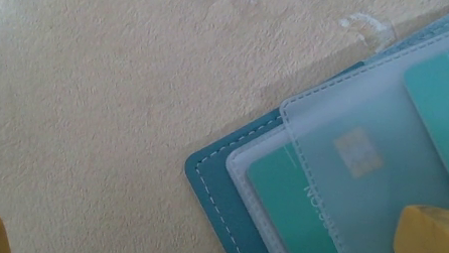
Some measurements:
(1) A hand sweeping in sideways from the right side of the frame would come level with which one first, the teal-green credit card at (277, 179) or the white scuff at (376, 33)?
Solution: The white scuff.
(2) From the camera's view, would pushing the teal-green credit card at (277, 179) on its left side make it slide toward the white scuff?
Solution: Yes.
